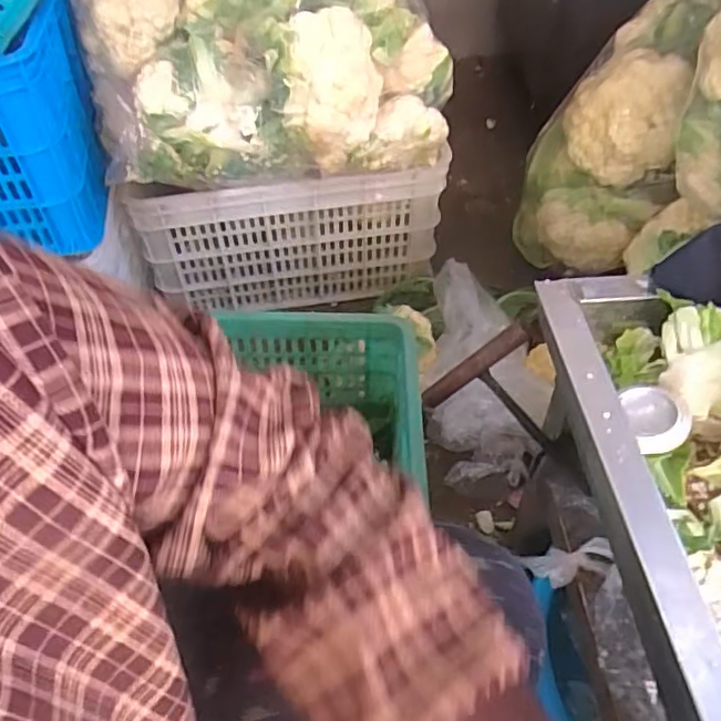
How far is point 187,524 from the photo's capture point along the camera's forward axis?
26.2 cm

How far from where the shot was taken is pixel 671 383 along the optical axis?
522mm

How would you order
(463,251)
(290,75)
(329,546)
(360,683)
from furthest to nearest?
(463,251), (290,75), (329,546), (360,683)

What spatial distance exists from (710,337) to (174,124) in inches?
25.78

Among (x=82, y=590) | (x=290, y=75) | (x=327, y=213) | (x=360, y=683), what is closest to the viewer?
(x=82, y=590)

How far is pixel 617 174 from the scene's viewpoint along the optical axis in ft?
3.207

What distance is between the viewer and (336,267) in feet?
3.656

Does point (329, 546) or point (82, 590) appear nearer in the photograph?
point (82, 590)

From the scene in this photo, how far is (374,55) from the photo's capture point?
2.787ft

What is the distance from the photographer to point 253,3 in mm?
793

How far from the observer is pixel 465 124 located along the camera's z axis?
1428mm

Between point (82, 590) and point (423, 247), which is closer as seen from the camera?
point (82, 590)

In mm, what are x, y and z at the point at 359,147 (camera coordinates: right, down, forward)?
(-4, -294, 878)

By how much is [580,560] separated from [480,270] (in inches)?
30.07

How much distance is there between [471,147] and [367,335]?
0.776 metres

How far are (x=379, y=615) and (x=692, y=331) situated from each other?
1.238ft

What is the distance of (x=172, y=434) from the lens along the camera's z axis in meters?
0.248

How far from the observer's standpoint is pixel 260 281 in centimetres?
111.8

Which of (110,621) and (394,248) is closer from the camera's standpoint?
(110,621)

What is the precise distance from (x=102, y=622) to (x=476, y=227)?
1.160 m

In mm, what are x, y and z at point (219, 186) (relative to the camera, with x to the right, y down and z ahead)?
(-215, -264, 946)

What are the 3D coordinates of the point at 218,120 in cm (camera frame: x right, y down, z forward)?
(-18.6, -31.2, 81.2)

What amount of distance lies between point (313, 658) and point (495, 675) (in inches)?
3.15
